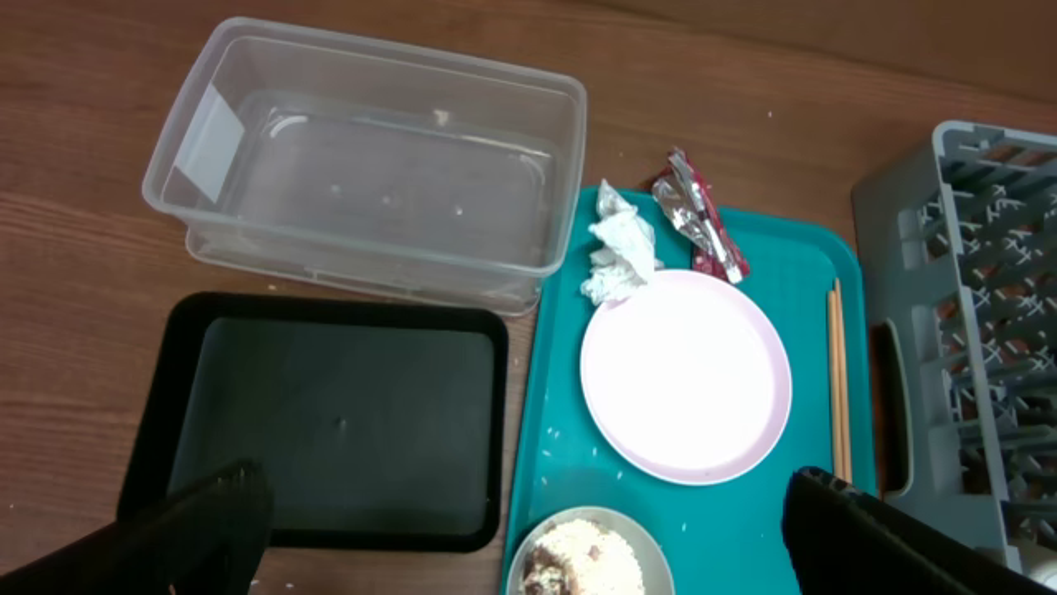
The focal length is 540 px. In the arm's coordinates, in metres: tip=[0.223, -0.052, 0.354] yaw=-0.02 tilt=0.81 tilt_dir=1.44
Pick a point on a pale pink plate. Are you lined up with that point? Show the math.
Pale pink plate: at (684, 362)
Going straight down, the gripper lands at: (474, 492)
Error right in the picture ≈ 0.183 m
Error up in the picture ≈ 0.111 m
Picture right, in the arm's axes = (cos(yaw), sin(yaw)) = (cos(-0.02), sin(-0.02)) = (1.000, -0.020)
Picture up, in the arm's axes = (-sin(yaw), cos(yaw)) = (0.020, 1.000)
Move = error right * picture right + error up * picture up = 0.183 * (1.000, -0.020) + 0.111 * (0.020, 1.000) = (0.185, 0.107) m
New position = tip + move = (0.223, -0.052) + (0.185, 0.107) = (0.408, 0.055) m
Distance to move = sqrt(0.185^2 + 0.107^2) = 0.214 m
Lined up (within 0.02 m)? 0.214 >= 0.02, so no
